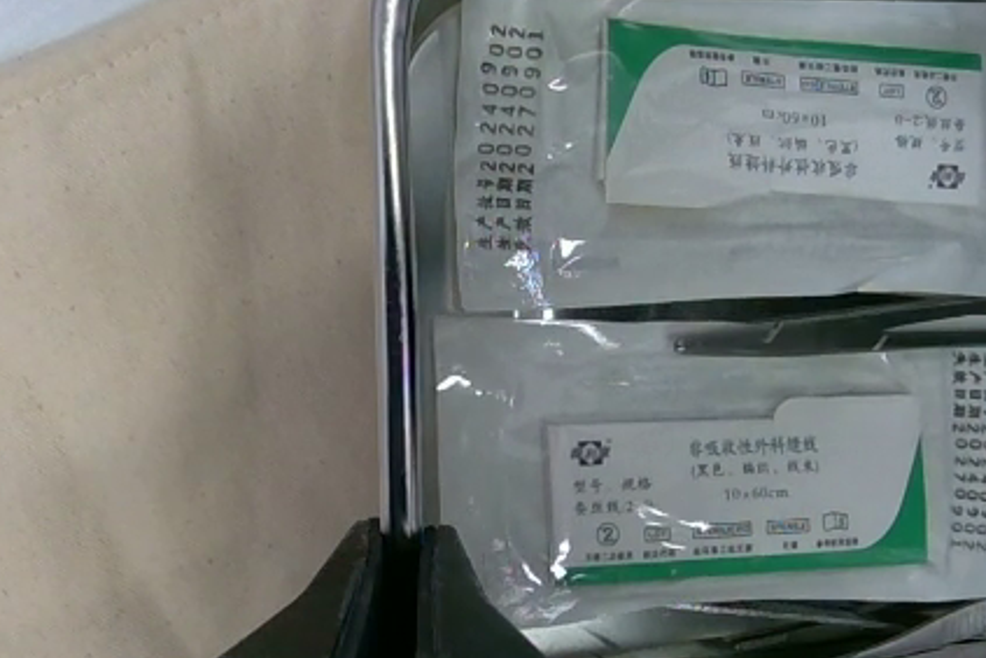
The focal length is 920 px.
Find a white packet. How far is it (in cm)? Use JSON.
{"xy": [900, 204], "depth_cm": 17.2}
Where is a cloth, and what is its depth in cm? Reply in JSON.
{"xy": [40, 332], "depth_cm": 15.8}
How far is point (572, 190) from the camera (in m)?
0.162
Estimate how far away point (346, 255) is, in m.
0.167
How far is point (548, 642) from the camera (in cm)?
17.5
